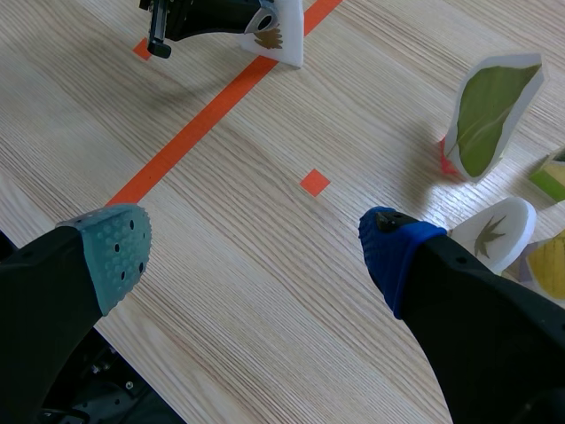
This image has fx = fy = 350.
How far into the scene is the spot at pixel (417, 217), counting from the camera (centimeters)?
30.7 centimeters

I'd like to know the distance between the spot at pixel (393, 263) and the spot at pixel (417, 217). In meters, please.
0.219 meters

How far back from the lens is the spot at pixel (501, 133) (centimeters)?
22.1 centimeters

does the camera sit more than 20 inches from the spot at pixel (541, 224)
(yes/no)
no

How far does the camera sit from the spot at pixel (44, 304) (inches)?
3.1 inches

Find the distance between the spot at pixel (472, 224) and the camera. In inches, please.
10.5 inches

